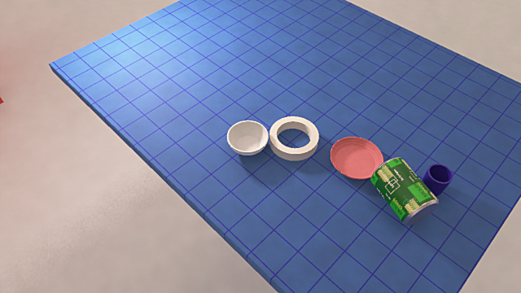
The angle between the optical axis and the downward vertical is 38 deg.
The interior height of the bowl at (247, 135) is 0.030 m.
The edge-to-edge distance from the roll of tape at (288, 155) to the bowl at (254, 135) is 0.006 m.
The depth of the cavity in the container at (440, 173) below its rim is 0.046 m.
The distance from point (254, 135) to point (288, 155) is 0.094 m.
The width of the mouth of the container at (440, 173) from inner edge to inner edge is 0.041 m.
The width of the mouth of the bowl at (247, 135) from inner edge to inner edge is 0.082 m.
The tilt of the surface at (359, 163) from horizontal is 0 deg.
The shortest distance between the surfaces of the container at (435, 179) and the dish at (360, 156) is 0.080 m.
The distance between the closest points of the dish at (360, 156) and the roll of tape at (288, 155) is 0.031 m.
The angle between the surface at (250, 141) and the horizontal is 0 deg.
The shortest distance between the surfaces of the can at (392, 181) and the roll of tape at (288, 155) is 0.130 m.
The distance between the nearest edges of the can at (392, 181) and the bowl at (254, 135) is 0.218 m.
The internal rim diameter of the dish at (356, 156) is 0.106 m.
